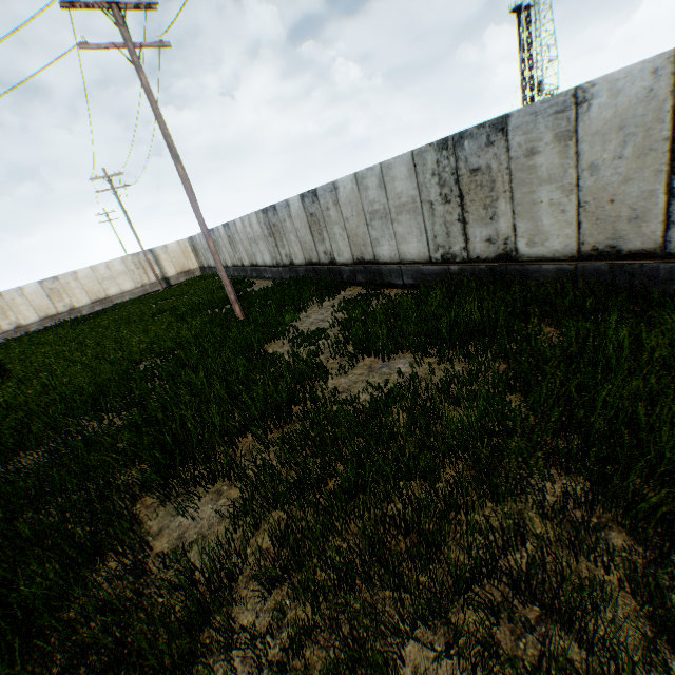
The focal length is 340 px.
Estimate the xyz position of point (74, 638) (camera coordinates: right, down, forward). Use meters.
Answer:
(-2.43, 2.78, 3.12)

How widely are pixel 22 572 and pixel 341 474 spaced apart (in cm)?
370

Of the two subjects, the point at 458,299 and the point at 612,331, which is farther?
the point at 458,299

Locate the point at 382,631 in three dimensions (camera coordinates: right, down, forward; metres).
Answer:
(0.34, 2.20, 2.53)

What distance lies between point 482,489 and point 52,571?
14.9 feet

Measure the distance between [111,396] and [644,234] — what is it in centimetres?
1190

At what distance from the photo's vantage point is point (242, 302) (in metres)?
16.1

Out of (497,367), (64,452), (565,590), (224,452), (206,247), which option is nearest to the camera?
(565,590)

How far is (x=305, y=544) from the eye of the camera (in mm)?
3371

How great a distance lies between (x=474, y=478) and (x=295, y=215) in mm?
13137

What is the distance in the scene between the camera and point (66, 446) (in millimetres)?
7109

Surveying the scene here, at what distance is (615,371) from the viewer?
4.01 meters

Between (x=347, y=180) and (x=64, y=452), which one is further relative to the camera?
(x=347, y=180)

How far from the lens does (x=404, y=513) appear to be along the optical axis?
11.0 ft

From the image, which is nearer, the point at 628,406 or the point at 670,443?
the point at 670,443

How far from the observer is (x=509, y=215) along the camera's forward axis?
7.33m

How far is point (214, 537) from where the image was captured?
3631 mm

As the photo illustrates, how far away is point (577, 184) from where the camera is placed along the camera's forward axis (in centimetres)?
613

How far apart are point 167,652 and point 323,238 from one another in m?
12.6

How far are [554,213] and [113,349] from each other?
48.1 ft

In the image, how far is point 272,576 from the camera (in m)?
3.14

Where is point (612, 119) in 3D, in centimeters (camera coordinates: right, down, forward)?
(440, -349, 541)

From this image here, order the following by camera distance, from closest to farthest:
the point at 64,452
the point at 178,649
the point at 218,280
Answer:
the point at 178,649, the point at 64,452, the point at 218,280
